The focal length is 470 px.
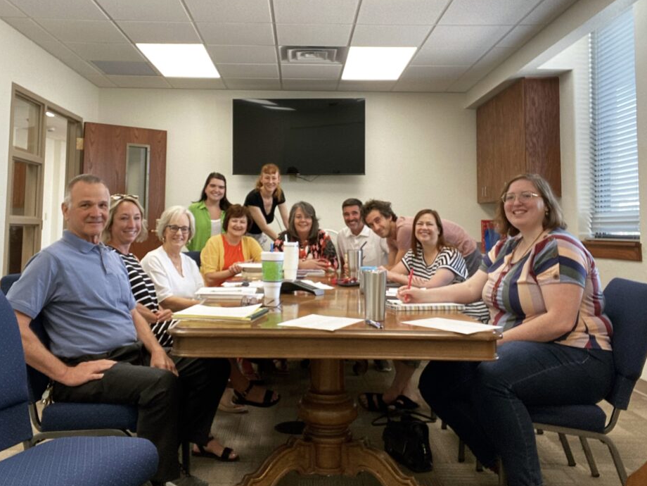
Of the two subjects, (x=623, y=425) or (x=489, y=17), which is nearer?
(x=623, y=425)

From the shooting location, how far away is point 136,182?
5213 millimetres

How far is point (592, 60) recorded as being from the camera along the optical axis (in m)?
4.08

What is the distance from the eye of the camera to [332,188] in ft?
18.2

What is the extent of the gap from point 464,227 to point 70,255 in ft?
15.4

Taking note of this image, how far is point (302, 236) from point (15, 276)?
2.17 metres

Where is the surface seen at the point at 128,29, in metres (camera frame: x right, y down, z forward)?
(-1.59, -1.73, 3.86)

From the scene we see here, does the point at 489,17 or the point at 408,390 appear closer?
the point at 408,390

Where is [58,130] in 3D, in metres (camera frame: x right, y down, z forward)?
(-3.80, -1.61, 6.74)

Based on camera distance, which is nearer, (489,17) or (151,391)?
(151,391)

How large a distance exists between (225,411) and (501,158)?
3757mm

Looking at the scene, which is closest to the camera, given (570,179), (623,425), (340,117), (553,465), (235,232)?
(553,465)

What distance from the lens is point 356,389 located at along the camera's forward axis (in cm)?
294

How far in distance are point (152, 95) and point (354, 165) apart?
243 cm

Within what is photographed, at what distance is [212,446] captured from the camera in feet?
6.51

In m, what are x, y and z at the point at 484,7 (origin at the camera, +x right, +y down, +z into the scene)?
(1.17, -1.70, 3.51)

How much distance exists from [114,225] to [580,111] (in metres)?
3.93

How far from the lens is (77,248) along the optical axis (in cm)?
157

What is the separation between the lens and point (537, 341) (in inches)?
61.1

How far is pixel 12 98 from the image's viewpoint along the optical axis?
384 cm

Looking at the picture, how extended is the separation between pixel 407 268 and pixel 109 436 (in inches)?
73.3

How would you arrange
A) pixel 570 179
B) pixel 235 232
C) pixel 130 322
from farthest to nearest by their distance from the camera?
pixel 570 179 > pixel 235 232 > pixel 130 322

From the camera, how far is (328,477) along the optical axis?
1835 millimetres
